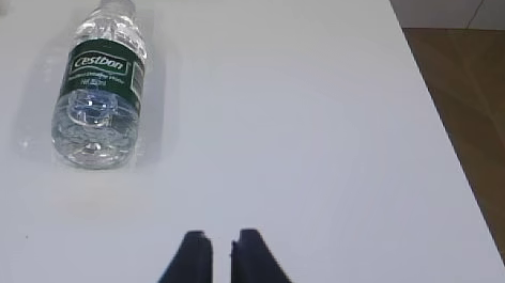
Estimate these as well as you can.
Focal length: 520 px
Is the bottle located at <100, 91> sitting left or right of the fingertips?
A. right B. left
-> B
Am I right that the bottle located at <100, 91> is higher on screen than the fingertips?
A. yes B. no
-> A
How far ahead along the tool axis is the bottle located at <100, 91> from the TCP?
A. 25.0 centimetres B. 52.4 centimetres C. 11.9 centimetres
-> A
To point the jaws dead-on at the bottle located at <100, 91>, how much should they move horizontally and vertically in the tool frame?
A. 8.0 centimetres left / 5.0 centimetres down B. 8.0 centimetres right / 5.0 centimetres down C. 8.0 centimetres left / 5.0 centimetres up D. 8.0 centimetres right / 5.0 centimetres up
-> A
